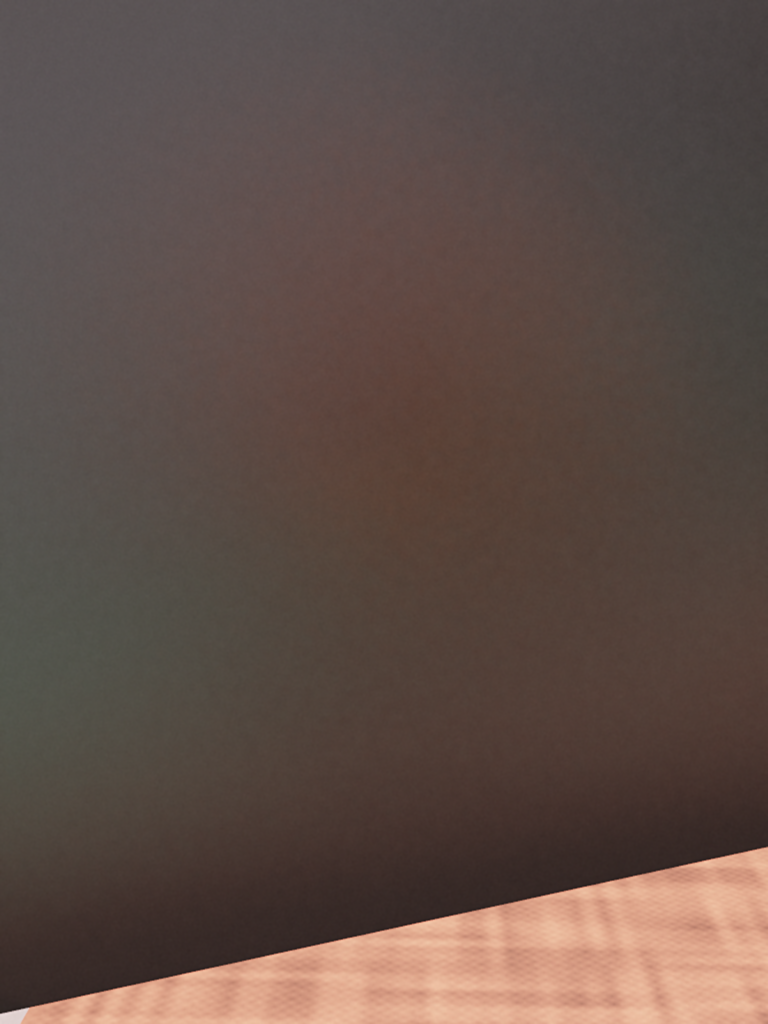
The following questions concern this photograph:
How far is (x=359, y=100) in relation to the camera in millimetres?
133

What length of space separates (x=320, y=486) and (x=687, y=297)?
4.8cm

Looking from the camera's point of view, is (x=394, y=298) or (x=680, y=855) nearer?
(x=394, y=298)

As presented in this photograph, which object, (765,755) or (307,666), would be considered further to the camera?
(765,755)

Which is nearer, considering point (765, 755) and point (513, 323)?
point (513, 323)

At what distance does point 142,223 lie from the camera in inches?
4.92

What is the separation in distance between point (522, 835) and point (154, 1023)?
0.046 meters

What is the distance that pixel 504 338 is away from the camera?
0.143m

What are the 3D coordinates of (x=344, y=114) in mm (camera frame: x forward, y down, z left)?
(132, -38, 4)

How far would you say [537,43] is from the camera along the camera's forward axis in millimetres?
140

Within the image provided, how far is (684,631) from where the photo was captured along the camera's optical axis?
158 millimetres

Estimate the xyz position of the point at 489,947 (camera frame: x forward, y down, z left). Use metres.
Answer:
(0.142, 0.045, -0.011)

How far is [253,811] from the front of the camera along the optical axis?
138 millimetres

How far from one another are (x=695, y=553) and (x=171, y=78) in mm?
77

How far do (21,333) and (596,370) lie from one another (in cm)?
6.1

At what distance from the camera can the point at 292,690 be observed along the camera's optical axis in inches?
5.42

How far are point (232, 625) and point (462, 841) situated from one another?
3.7cm

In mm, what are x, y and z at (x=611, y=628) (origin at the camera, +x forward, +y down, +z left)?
(154, 13, -25)

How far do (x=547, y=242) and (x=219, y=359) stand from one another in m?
0.038

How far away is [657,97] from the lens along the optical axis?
147 mm

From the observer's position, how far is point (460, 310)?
140 millimetres
